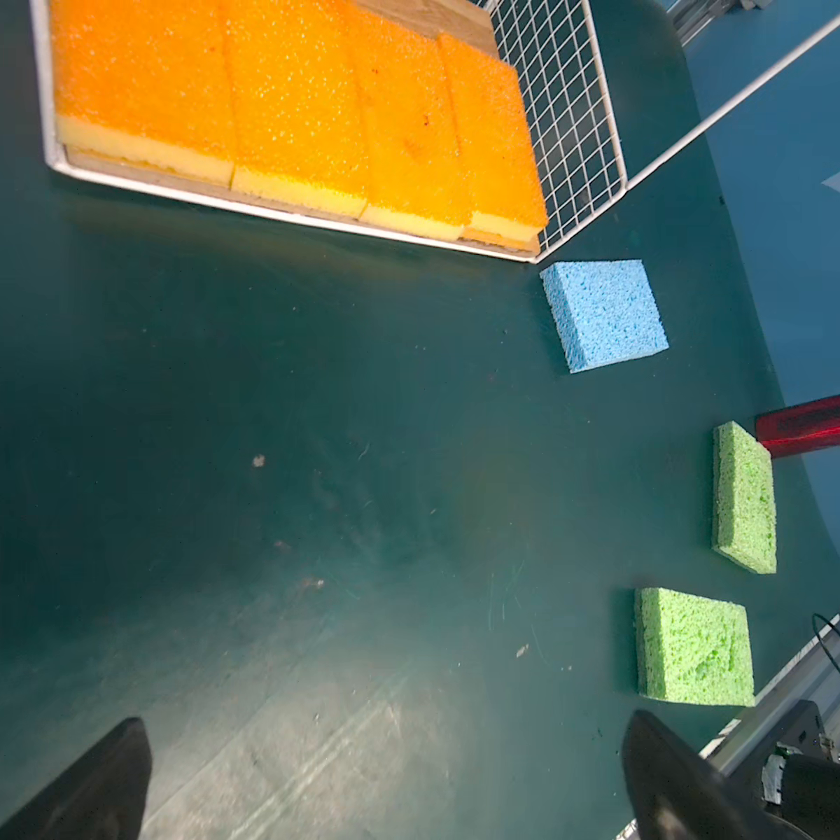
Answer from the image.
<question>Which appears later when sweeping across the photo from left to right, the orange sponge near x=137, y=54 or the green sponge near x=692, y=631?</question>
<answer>the green sponge</answer>
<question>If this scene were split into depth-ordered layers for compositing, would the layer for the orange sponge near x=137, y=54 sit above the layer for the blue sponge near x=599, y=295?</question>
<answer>yes</answer>
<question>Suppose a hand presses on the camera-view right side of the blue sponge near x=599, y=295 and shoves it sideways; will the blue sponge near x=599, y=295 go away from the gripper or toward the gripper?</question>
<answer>toward the gripper</answer>
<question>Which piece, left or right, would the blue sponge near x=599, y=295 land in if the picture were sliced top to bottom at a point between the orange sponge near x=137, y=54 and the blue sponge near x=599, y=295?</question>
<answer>right</answer>
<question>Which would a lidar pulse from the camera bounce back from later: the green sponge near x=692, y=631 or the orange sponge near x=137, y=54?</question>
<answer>the green sponge</answer>
